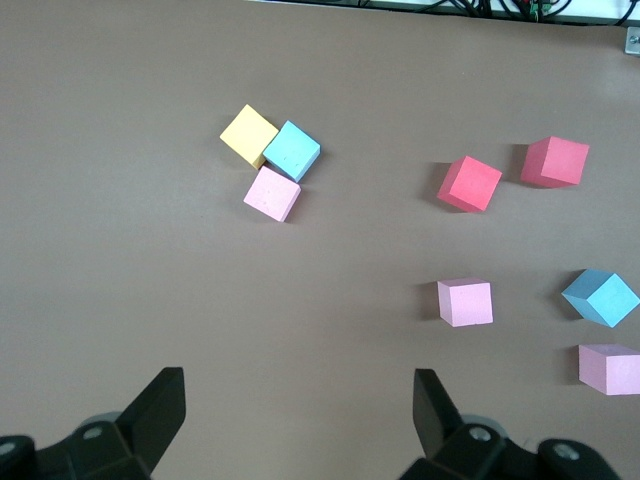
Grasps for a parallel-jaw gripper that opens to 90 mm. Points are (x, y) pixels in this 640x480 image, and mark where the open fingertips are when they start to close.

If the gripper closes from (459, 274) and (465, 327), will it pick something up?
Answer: Yes

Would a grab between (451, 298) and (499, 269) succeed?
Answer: No

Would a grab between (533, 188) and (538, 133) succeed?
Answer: Yes

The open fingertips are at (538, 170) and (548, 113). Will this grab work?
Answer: No

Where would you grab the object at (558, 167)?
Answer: [[534, 137], [552, 192]]

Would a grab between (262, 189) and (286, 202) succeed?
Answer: No

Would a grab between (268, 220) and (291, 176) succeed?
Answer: Yes

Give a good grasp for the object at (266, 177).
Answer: [[250, 182], [298, 209]]

